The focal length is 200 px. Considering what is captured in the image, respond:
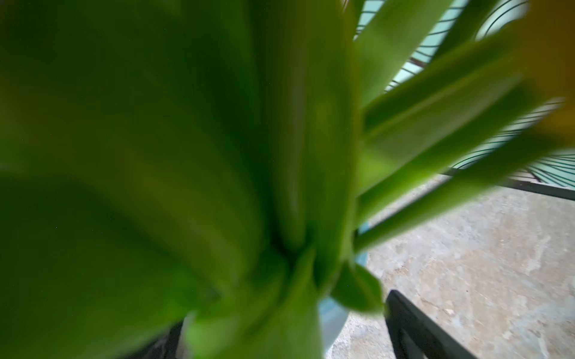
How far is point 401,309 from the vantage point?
0.264 feet

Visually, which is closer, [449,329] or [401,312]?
[401,312]

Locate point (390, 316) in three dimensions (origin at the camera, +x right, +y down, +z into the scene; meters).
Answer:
(0.047, 0.055, 0.088)

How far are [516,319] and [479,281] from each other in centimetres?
4.3

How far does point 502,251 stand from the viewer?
0.899ft

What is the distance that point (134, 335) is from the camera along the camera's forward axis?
0.06 meters

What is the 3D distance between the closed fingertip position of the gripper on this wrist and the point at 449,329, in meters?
0.26

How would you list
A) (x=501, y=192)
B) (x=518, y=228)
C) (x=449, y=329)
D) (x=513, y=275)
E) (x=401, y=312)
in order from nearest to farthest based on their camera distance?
(x=401, y=312) → (x=449, y=329) → (x=513, y=275) → (x=518, y=228) → (x=501, y=192)

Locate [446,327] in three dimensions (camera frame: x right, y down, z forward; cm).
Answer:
(18.8, 15.5, 23.1)

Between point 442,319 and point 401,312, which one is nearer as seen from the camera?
point 401,312

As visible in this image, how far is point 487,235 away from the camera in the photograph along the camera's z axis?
28.8 centimetres

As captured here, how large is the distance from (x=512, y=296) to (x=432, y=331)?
0.30 m

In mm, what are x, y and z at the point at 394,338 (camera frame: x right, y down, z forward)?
(47, 61, 84)

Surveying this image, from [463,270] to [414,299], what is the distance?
81 mm

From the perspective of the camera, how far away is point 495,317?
0.762 feet

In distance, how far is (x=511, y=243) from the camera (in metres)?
0.28

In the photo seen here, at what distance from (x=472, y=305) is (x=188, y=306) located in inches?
12.89

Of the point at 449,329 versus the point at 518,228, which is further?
the point at 518,228

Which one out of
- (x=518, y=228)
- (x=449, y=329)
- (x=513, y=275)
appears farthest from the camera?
(x=518, y=228)

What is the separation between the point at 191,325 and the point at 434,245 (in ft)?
1.08

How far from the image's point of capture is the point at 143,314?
6.2cm

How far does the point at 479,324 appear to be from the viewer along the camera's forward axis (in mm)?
230

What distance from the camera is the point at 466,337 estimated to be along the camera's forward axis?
224mm

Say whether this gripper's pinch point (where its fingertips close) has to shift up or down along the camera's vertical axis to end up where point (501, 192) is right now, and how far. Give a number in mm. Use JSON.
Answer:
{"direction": "up", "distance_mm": 37}

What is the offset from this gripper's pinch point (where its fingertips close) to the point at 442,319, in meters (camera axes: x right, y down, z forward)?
(0.186, 0.099, 0.140)

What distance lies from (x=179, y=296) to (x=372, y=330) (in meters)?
0.25
